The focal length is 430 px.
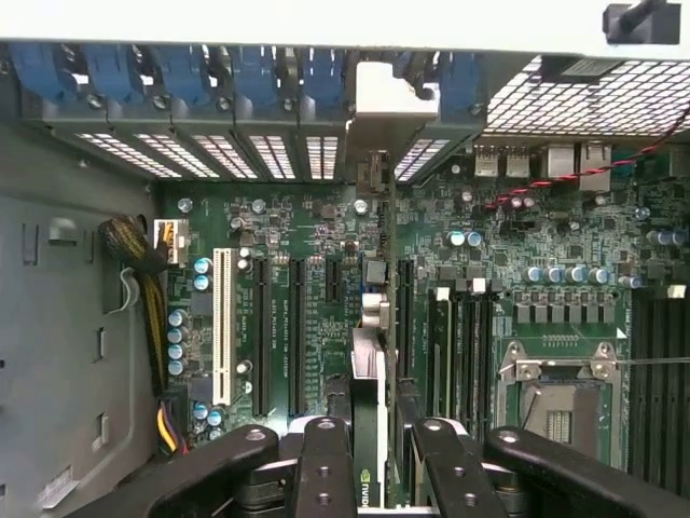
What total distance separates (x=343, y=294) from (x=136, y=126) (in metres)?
0.140

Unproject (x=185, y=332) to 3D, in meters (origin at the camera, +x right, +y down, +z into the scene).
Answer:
(-0.090, 0.039, 0.241)

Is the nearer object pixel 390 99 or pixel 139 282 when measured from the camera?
pixel 390 99

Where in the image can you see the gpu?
(367, 433)

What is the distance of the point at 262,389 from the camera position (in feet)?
0.795

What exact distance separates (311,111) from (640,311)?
233 mm

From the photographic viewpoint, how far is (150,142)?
160 mm

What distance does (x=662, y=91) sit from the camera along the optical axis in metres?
0.153

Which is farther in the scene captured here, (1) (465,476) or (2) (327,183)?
(2) (327,183)

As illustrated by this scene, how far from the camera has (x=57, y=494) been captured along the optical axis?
0.156 metres

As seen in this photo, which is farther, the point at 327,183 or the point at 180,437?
the point at 327,183

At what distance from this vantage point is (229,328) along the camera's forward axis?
231 mm

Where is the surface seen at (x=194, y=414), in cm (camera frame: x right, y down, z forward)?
(-8.4, 8.4, 23.6)

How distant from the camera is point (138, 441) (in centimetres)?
22.0

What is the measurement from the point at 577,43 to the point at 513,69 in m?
0.037

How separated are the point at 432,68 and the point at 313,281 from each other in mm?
142

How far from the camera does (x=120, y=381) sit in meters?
0.204

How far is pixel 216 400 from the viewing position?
22.9cm
